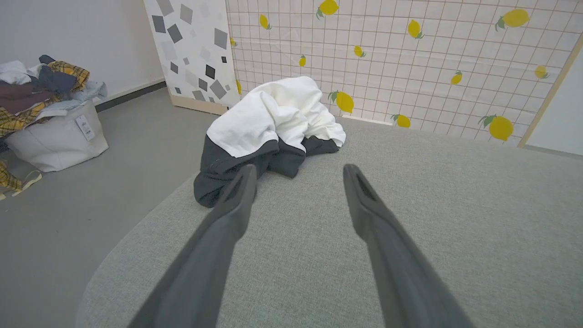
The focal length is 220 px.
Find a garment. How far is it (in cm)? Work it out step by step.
Location: (278, 128)
Endpoints: (195, 179), (322, 104)
Apparent size = √((322 - 195)² + (179 - 104)²) = 147 px
True size ≈ 23.3 cm
Distance from the camera = focal length · true size / apparent size = 220 · 23.3 / 147 = 34.9 cm
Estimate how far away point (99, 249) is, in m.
0.65
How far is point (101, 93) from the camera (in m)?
1.02
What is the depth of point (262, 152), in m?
0.30
